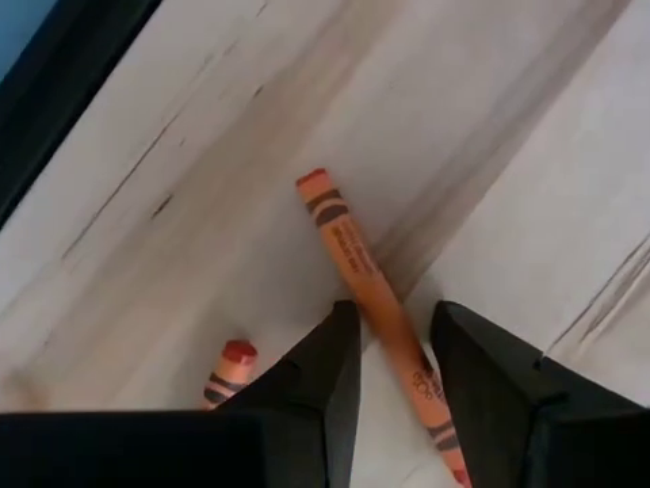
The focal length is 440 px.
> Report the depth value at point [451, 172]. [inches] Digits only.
4.1
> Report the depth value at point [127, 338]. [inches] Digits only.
4.6
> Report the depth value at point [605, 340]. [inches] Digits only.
3.9
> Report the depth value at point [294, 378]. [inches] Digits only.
2.6
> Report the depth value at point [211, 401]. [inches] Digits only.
4.3
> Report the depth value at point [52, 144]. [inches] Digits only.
4.6
